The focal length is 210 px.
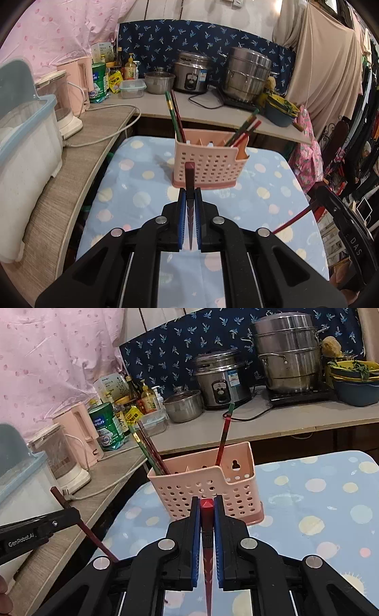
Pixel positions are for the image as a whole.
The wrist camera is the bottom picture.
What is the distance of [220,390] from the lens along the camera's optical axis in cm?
87.4

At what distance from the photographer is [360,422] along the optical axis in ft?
1.60

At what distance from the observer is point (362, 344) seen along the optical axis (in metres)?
0.65

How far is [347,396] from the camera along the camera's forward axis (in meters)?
0.58

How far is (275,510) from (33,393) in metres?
0.93

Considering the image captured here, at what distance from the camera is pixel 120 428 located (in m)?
0.93

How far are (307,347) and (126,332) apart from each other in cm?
114.8

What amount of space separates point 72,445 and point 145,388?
22.46 inches

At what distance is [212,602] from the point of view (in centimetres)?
26.7

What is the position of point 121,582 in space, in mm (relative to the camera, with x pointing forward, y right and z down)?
(67, -26, 45)

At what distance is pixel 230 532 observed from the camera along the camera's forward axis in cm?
8.8

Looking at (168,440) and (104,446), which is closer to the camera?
(168,440)

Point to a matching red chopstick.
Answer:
[207,570]

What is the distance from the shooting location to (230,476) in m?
0.41

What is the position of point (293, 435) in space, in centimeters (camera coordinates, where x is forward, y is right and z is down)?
(66.9, 36.5, -9.0)

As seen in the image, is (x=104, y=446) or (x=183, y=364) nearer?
(x=104, y=446)

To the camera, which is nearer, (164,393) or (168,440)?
(168,440)

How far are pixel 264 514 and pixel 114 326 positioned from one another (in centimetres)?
129.1
